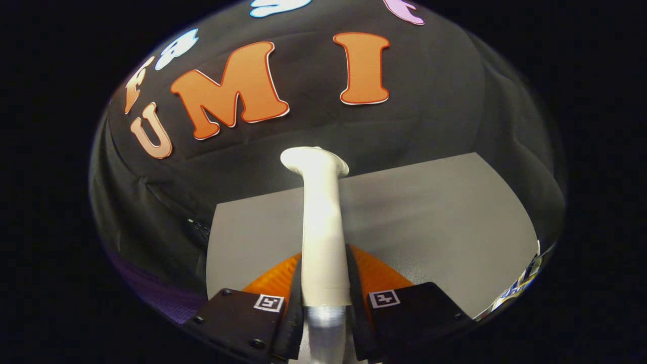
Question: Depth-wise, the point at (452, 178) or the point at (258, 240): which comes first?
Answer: The point at (258, 240)

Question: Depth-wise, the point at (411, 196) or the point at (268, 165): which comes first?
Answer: The point at (411, 196)

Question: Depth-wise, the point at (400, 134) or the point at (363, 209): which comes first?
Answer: The point at (363, 209)

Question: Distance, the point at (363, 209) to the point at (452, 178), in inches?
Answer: 6.0 inches

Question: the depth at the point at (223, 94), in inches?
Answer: 13.6 inches

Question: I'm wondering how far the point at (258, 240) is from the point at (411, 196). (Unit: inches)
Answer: 7.5 inches

